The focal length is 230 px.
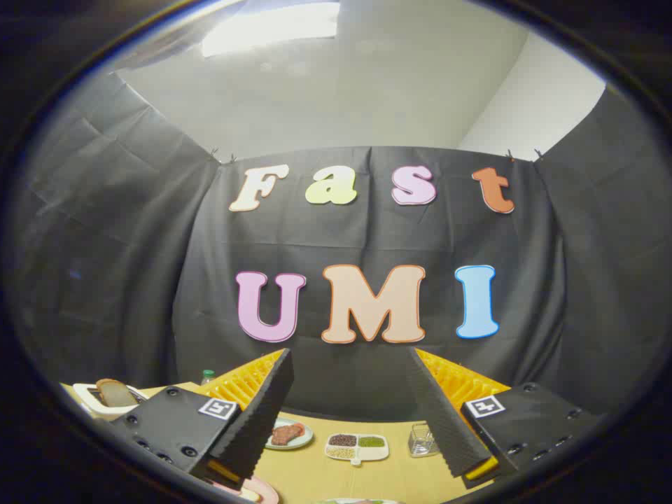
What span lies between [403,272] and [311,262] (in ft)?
0.955

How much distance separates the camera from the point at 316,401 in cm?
61.9

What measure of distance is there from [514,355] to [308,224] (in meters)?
0.874

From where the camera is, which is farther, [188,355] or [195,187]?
[195,187]

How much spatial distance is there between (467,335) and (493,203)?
1.759 ft

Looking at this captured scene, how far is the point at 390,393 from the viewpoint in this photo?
577 millimetres

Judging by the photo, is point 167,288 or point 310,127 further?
point 310,127

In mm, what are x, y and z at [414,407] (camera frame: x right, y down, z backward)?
(242, 575, -544)

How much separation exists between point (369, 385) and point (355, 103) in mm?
2164

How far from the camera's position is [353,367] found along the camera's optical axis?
62.5 centimetres

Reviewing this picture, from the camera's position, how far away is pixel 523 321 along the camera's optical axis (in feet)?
1.727

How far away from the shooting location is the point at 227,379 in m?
0.091

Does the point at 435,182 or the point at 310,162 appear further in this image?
the point at 310,162

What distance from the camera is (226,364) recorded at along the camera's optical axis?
27.13 inches

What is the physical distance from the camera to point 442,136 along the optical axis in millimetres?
1815

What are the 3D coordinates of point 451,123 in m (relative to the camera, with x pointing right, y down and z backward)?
(1.042, -1.408, -1.623)

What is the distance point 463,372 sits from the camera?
0.299ft

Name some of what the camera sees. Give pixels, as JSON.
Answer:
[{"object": "white divided tray", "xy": [357, 448]}, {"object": "white toaster", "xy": [85, 400]}, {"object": "clear glass", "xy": [421, 441]}, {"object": "green-capped bottle", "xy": [208, 376]}, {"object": "wooden table", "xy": [350, 479]}, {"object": "brown bread slice", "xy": [115, 393]}]
